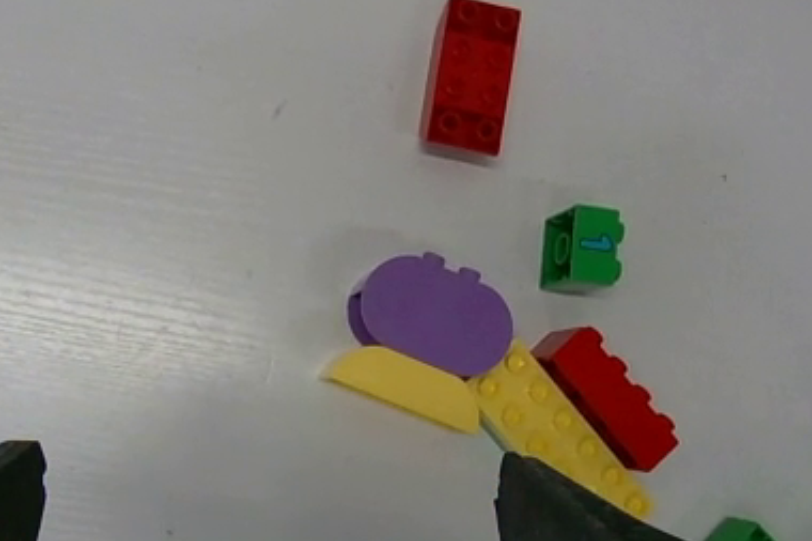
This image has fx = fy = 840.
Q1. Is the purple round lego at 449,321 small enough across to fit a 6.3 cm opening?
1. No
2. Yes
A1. 2.

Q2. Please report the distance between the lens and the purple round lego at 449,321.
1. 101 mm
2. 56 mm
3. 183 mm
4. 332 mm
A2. 4.

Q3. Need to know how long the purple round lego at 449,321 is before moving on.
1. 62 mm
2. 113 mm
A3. 1.

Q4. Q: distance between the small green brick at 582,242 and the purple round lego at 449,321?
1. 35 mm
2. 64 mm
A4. 2.

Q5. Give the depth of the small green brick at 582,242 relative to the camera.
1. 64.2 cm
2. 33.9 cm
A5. 2.

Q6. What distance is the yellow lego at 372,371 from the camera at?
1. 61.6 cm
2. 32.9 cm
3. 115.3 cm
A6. 2.

